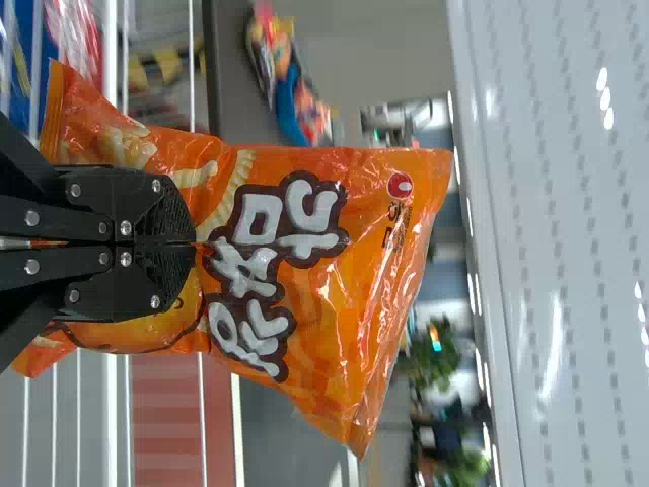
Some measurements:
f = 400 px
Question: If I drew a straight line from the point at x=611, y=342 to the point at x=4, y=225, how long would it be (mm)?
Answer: Around 358 mm, point to point.

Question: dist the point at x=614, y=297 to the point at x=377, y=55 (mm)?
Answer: Looks like 1655 mm.

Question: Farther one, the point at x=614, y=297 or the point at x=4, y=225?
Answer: The more distant is the point at x=614, y=297.

